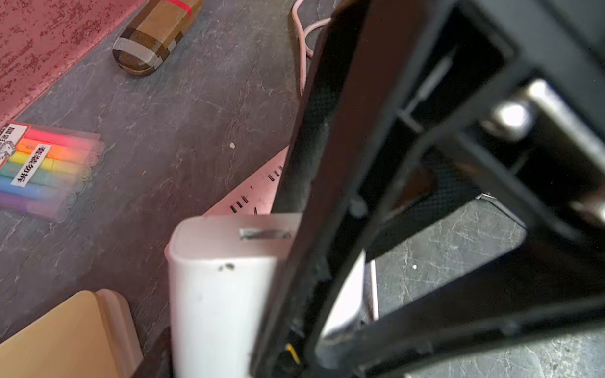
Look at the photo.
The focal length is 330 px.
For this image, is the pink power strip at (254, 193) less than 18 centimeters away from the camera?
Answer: no
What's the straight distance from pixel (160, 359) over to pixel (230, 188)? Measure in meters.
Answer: 0.249 meters
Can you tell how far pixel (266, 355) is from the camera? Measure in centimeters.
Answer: 7.1 centimeters
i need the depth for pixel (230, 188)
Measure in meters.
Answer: 0.324 meters
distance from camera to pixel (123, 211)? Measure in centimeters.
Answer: 31.7 centimeters
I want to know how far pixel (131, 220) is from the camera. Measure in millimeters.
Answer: 312 millimeters
